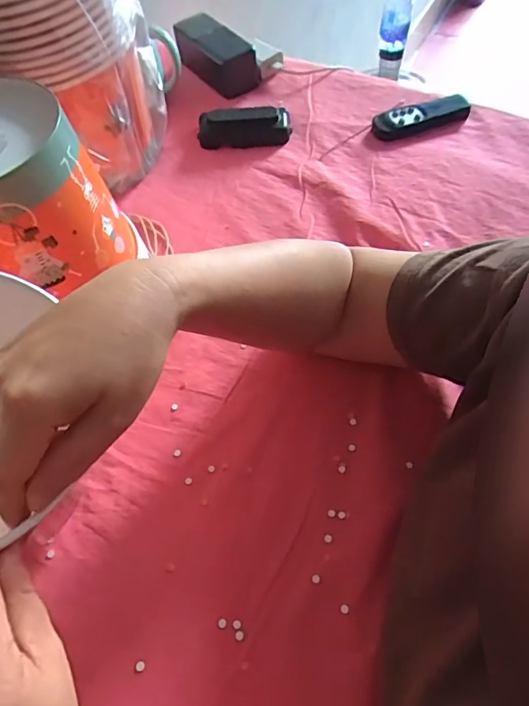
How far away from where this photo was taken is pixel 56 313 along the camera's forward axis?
22.4cm

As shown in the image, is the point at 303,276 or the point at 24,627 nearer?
the point at 24,627

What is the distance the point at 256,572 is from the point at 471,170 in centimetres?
45.5

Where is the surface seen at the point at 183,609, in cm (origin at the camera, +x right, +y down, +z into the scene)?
(-5.5, 17.4, 33.1)

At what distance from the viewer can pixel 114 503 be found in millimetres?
370

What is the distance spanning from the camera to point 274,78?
0.643 m

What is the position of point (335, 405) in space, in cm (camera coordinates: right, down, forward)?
(5.8, 4.3, 39.9)

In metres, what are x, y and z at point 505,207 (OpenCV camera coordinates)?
(0.246, -0.149, 0.499)

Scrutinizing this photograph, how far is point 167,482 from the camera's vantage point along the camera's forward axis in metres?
0.376

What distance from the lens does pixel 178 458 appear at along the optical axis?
38.6 centimetres

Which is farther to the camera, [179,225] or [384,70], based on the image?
[384,70]

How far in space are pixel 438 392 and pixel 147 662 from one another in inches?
11.29

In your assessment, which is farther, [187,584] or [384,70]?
[384,70]

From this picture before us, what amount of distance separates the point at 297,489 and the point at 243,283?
16.7 centimetres

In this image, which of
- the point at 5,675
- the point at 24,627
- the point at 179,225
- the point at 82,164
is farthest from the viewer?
the point at 179,225

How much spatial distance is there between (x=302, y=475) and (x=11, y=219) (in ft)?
0.887

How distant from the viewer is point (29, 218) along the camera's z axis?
1.071 ft

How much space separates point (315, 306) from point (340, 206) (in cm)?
21.5

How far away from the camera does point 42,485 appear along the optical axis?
0.714ft

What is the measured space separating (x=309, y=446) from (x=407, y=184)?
1.018 feet

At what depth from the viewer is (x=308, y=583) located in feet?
1.091

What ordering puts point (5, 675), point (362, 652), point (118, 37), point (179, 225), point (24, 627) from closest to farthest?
point (5, 675) → point (24, 627) → point (362, 652) → point (118, 37) → point (179, 225)

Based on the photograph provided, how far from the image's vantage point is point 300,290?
1.074ft
